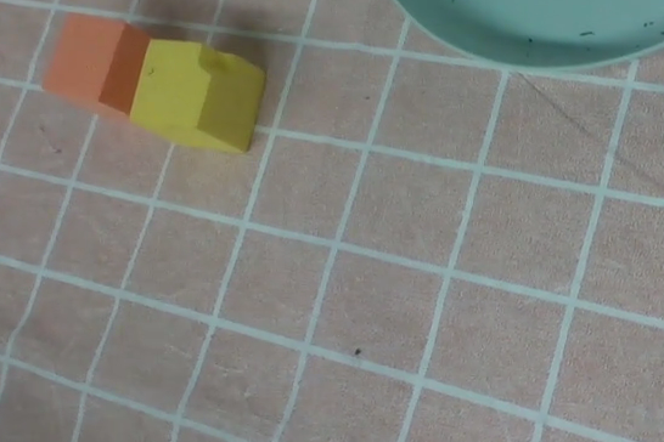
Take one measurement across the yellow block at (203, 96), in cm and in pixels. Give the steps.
Real size ≈ 4.8 cm
Endpoints: (138, 80), (257, 111)
Size in pixels = √((257 − 138)² + (111 − 80)²) = 123 px
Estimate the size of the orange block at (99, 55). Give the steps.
Real size ≈ 3.7 cm
Endpoints: (83, 104), (111, 20)
Size in pixels = √((111 − 83)² + (104 − 20)²) = 89 px
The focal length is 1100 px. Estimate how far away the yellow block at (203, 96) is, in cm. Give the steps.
Depth = focal length × real size / size in pixels = 1100 × 4.8 / 123 = 42.9 cm
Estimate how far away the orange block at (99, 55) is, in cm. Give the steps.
Depth = focal length × real size / size in pixels = 1100 × 3.7 / 89 = 45.7 cm
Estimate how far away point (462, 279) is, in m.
0.397
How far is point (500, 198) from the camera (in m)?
0.399
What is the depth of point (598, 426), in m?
0.361
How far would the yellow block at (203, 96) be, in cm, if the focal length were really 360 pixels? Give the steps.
Depth = focal length × real size / size in pixels = 360 × 4.8 / 123 = 14.0 cm
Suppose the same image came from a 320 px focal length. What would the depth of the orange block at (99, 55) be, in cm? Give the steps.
Depth = focal length × real size / size in pixels = 320 × 3.7 / 89 = 13.3 cm
